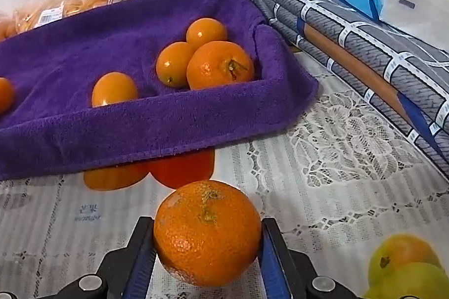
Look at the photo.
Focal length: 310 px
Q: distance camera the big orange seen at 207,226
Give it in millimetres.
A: Looks like 100 mm.
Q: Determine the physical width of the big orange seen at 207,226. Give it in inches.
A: I'd say 1.5 in.
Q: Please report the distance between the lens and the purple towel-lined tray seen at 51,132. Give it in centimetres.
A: About 16.5 cm from the camera.
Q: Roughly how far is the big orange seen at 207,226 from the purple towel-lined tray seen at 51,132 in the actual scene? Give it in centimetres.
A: About 11.9 cm apart.
